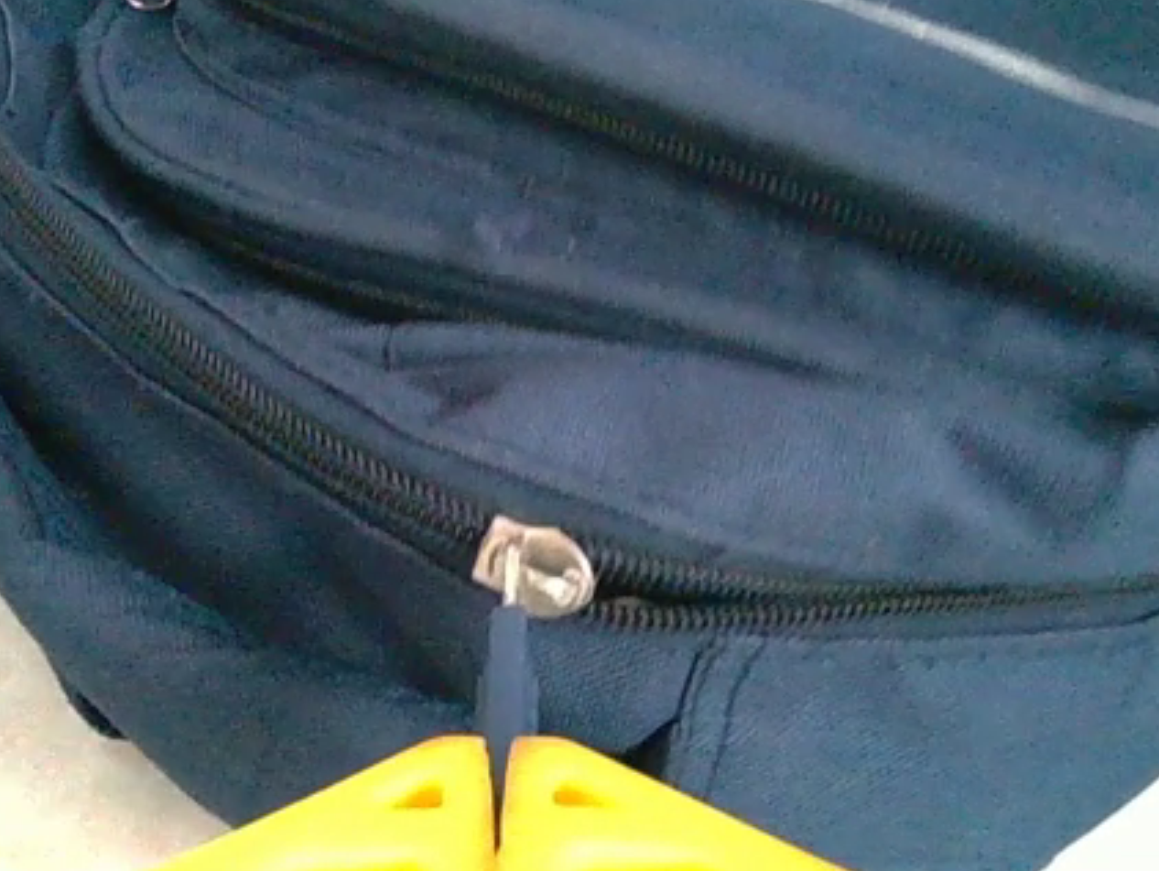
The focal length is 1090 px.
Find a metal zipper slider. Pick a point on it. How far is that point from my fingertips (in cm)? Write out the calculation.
Where the fingertips would meet: at (496, 799), depth ≈ 9.4 cm
Metal zipper slider: at (525, 561), depth ≈ 14.3 cm
Forward = object depth − fingertip depth = 14.3 − 9.4 = 4.9 cm
Right of the fingertips ≈ 0.4 cm
Down from the fingertips ≈ -1.4 cm
Total distance = √(forward² + right² + down²) = √(4.9² + 0.4² + (-1.4)²) = 5.1 cm
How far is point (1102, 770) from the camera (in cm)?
16.5
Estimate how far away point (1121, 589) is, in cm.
15.9
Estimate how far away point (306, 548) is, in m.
0.164
